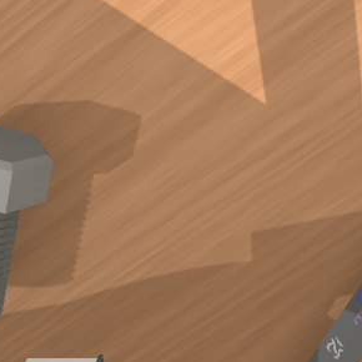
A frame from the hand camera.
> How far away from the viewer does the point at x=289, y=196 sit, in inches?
~6.3 in
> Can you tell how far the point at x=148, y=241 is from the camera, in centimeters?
~16.7 cm
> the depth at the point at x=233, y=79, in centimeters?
~15.1 cm
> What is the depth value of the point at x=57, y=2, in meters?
~0.149 m
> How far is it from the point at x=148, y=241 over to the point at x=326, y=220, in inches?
~1.6 in
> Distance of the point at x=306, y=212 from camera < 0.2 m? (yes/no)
Yes
